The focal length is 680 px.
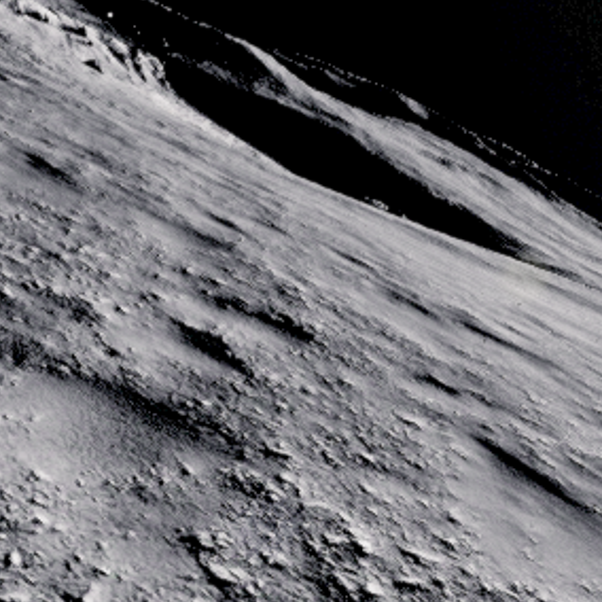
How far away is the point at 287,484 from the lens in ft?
10.8

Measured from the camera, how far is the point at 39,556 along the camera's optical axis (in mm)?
2355

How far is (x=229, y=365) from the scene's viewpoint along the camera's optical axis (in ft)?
14.6

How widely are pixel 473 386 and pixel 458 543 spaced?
2.80 metres

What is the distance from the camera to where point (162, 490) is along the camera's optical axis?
2.93m

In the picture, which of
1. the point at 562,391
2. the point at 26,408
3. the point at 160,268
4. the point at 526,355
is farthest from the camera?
the point at 526,355

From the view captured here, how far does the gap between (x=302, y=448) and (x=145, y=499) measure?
1.07 metres

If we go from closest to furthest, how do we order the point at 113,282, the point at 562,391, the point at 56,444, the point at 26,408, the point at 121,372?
the point at 56,444 → the point at 26,408 → the point at 121,372 → the point at 113,282 → the point at 562,391

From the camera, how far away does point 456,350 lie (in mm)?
6914

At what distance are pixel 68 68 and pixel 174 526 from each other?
66.2 metres

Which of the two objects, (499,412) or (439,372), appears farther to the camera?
(439,372)

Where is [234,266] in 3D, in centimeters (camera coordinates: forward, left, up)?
(683, 59, 29)

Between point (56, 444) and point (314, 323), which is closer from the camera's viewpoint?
point (56, 444)

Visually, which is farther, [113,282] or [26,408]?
[113,282]

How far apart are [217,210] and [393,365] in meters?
4.23

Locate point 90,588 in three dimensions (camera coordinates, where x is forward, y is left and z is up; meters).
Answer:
(2.28, 0.68, -0.96)

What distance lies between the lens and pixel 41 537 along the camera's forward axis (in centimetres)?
245

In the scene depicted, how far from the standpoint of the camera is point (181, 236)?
281 inches

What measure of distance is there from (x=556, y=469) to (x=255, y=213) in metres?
6.39

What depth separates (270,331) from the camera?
5355mm

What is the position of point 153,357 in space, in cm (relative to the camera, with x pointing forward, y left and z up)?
(419, 83, -36)

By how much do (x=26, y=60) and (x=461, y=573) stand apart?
2394 inches

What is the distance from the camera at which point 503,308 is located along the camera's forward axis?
35.6 ft
